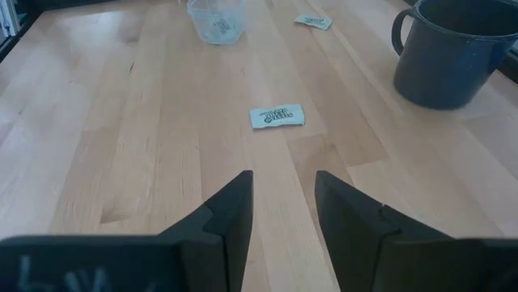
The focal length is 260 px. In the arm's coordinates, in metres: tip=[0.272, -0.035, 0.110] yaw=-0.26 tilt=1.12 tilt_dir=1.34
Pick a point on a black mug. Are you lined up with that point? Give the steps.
Black mug: at (463, 36)
Going straight down, the gripper lands at: (284, 281)
Gap right in the image ~ 0.171 m
Gap up in the image ~ 0.170 m
Image right, in the arm's axes = (cos(yaw), sin(yaw)) = (cos(-0.26), sin(-0.26)) = (0.966, -0.257)
Image up, in the arm's axes = (-sin(yaw), cos(yaw)) = (0.257, 0.966)
Move = gap right * image right + gap up * image up = 0.171 * (0.966, -0.257) + 0.170 * (0.257, 0.966) = (0.209, 0.120) m
Goal = tip + move = (0.272, -0.035) + (0.209, 0.120) = (0.481, 0.085) m
Distance to move = sqrt(0.209**2 + 0.120**2) = 0.241 m
Lined up (within 0.02 m)? 0.241 >= 0.02, so no
